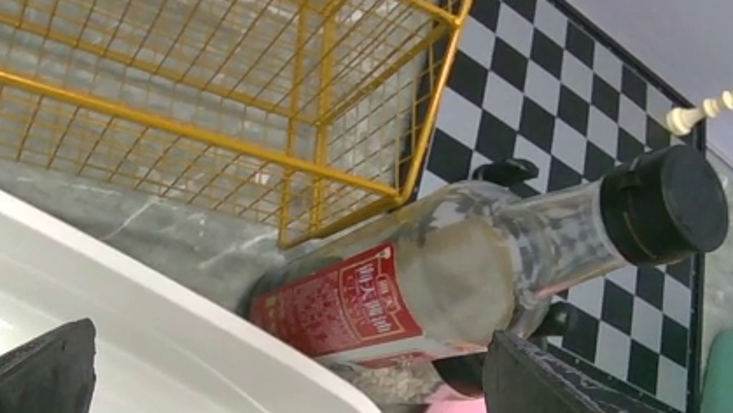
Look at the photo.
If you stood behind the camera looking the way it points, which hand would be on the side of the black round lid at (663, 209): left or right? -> Right
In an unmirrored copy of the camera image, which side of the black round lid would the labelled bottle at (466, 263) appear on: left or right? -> Left
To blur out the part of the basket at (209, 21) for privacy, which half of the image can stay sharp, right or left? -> Right
